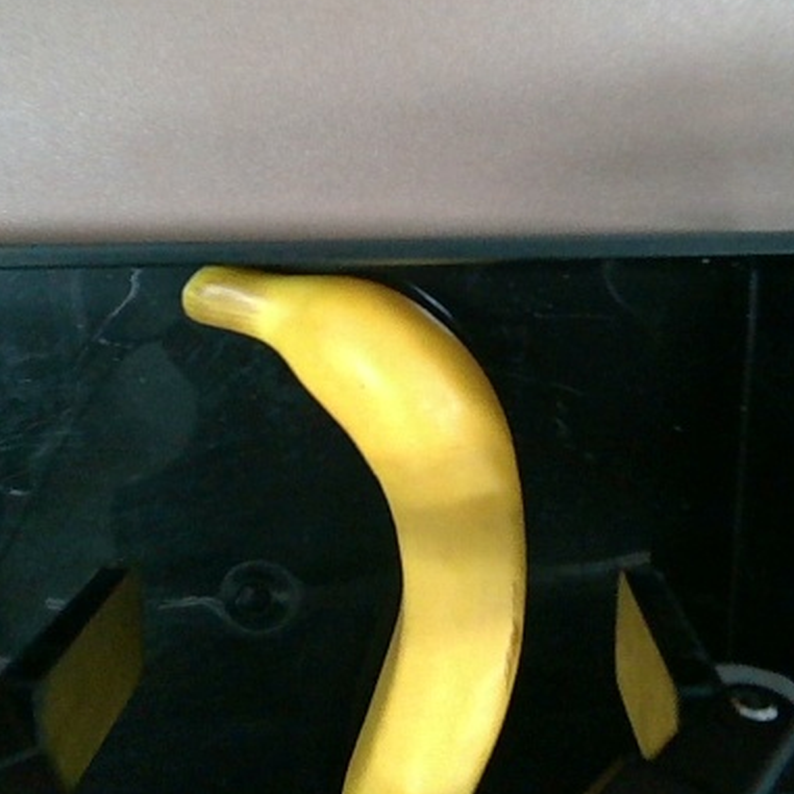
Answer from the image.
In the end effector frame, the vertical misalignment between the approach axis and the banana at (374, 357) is 4.7 cm up.
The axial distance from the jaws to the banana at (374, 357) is 4.0 cm.
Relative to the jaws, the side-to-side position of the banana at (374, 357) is 0.3 cm left.
